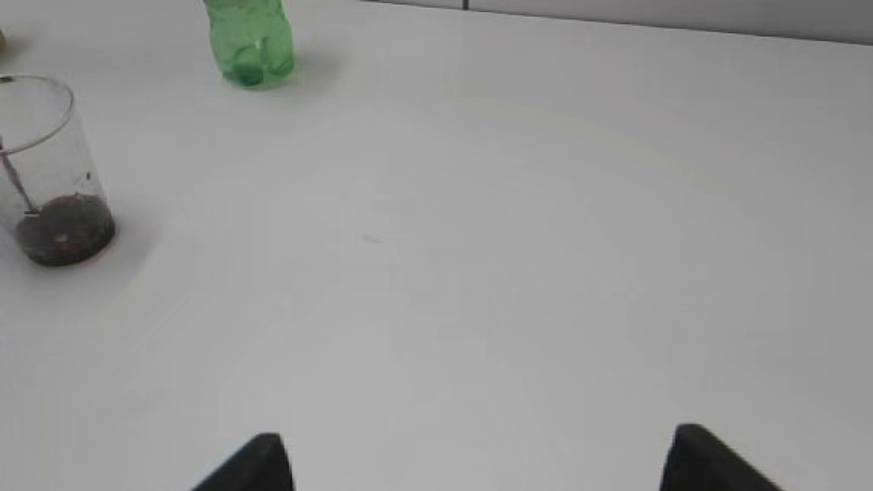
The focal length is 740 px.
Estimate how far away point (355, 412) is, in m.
0.38
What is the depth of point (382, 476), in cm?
35.9
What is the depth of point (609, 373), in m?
0.40
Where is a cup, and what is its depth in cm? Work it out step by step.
Position in the image: (49, 171)
Opposite edges: (58, 81), (58, 266)
Apparent span = 266 - 81 = 185 px
True span ≈ 10.3 cm
Depth = focal length * true span / apparent span = 740 * 10.3 / 185 = 41.2 cm
